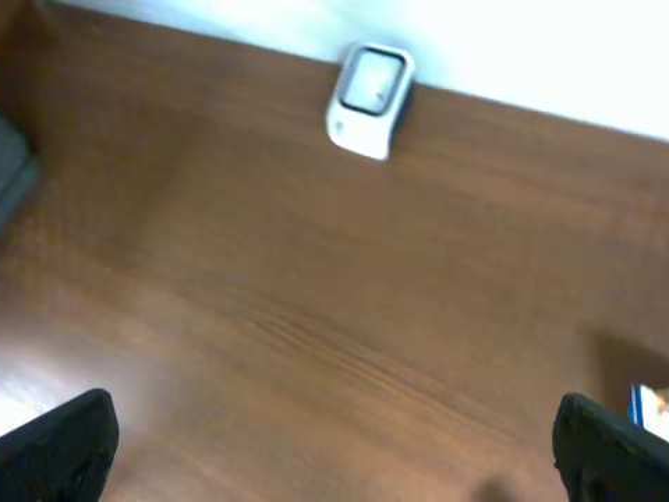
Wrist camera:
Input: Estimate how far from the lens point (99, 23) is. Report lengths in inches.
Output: Around 34 inches.
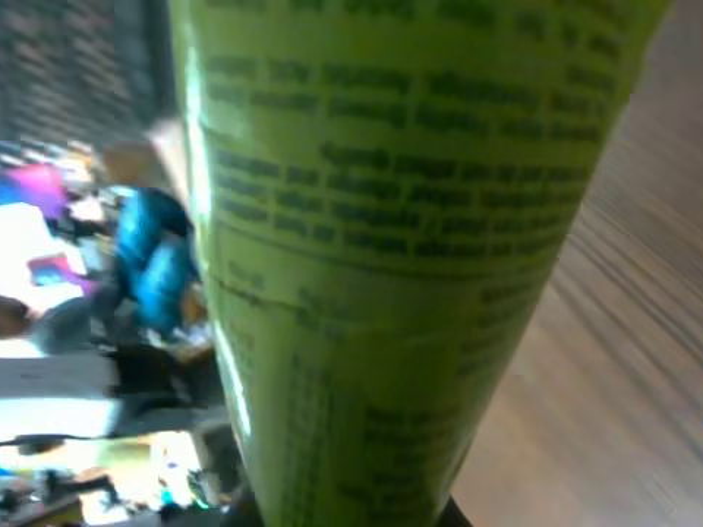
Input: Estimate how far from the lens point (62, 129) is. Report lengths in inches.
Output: Around 19 inches.
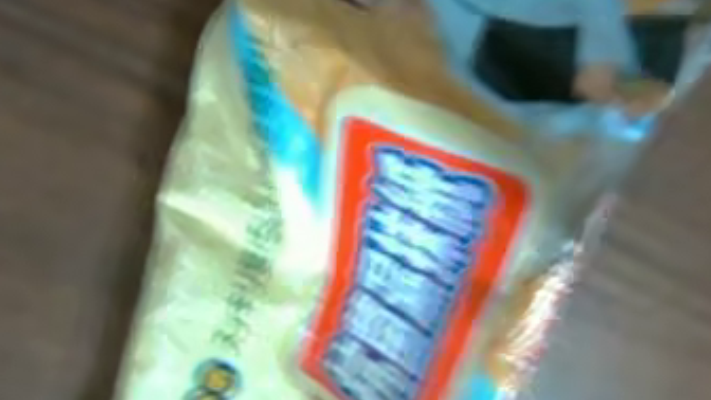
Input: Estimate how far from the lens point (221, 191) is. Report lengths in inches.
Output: Around 7 inches.
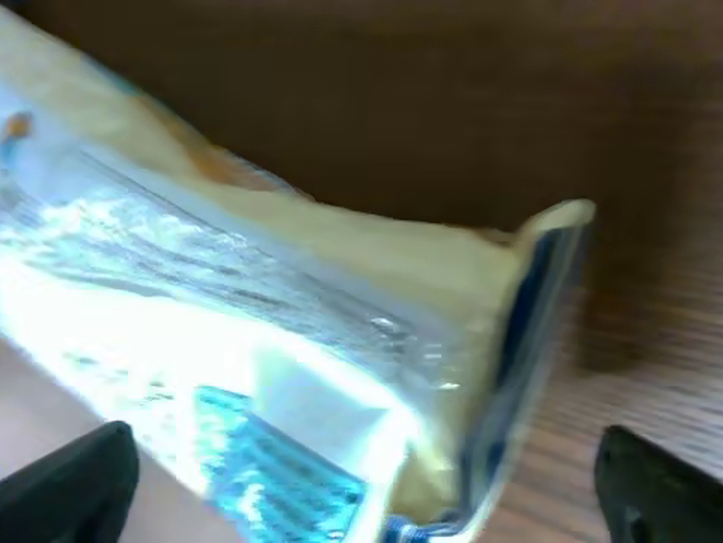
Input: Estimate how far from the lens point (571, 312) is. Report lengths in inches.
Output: Around 4 inches.
